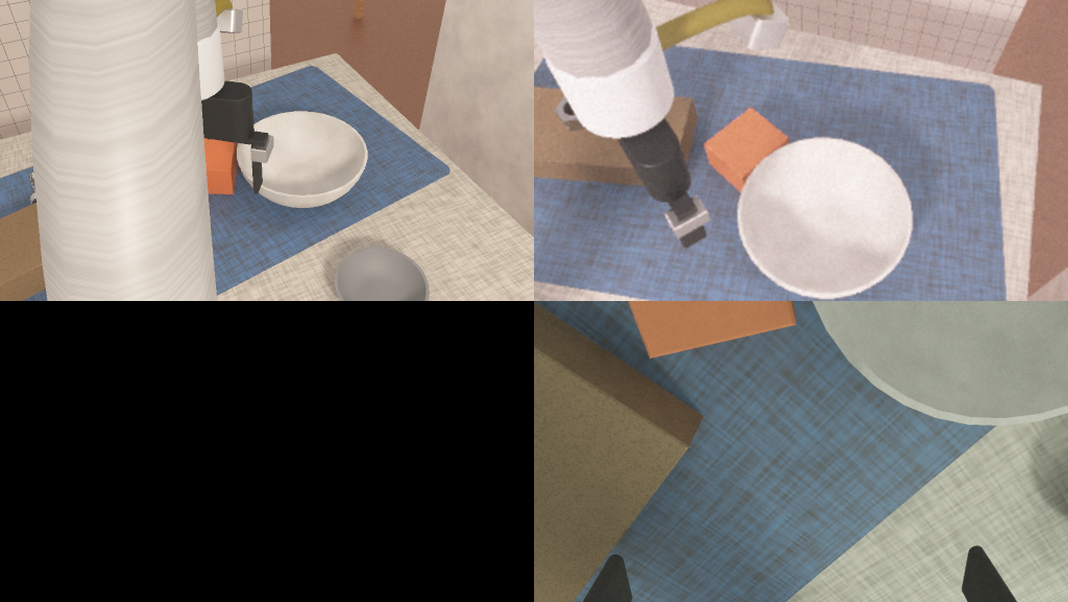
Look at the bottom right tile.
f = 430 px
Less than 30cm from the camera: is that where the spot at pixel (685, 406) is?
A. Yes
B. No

A. Yes

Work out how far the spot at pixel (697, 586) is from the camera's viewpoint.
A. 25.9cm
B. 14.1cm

A. 25.9cm

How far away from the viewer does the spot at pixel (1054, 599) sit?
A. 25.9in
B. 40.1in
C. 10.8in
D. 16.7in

C. 10.8in

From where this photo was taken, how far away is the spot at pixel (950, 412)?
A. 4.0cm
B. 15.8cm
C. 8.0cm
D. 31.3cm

B. 15.8cm

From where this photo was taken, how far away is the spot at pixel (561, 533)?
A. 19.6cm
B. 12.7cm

A. 19.6cm

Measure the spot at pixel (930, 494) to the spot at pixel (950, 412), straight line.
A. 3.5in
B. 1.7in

A. 3.5in

